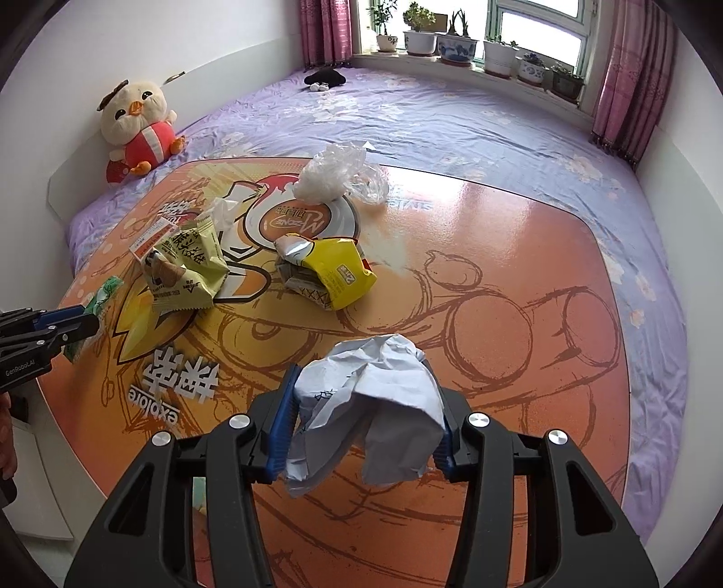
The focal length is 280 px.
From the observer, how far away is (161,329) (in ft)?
0.546

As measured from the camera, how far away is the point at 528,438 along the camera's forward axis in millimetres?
70

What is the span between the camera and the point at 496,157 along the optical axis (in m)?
0.757

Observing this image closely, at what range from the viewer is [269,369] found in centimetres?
15.0

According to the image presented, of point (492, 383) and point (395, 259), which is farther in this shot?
point (395, 259)

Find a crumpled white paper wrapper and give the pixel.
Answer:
(374, 399)

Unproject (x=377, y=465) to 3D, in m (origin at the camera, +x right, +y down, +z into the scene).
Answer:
(0.006, 0.058, 0.084)

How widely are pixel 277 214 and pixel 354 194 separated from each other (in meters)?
0.070

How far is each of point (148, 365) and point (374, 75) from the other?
1782 millimetres

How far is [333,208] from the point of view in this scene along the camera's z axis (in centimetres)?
23.0

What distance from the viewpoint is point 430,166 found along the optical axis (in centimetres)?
70.7

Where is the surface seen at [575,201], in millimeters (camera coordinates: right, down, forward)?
(671, -301, 640)

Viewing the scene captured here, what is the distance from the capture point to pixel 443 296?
0.569 feet

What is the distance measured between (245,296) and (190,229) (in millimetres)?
67

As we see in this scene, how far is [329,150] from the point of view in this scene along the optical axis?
21.1cm

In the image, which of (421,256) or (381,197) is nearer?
(421,256)

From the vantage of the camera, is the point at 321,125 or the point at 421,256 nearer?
the point at 421,256

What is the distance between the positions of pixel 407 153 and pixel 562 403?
2.632ft
